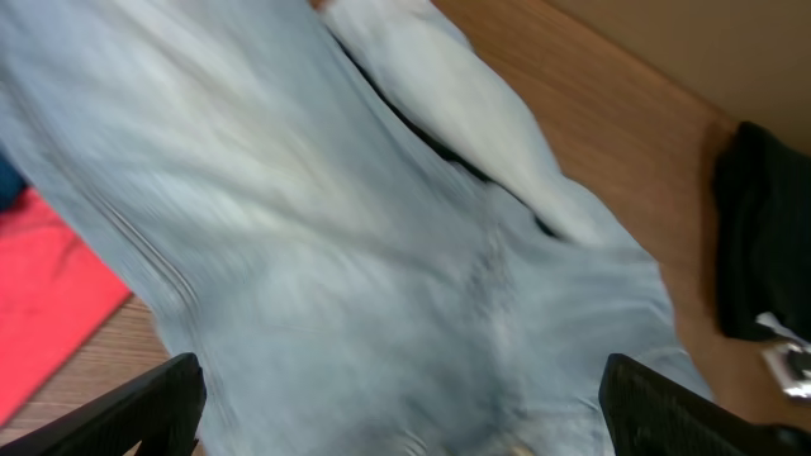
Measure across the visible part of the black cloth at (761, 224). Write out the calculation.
True size ≈ 25.2 cm
Edges: (761, 128), (761, 340)
Apparent size = 340 − 128 = 212 px
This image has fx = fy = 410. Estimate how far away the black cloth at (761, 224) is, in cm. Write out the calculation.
Depth = focal length × true size / apparent size = 410 × 25.2 / 212 = 48.7 cm
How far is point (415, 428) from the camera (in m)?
0.293
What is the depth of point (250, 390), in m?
0.255
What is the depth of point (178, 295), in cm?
24.5
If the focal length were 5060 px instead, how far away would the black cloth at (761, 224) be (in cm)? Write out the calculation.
Depth = focal length × true size / apparent size = 5060 × 25.2 / 212 = 601.5 cm
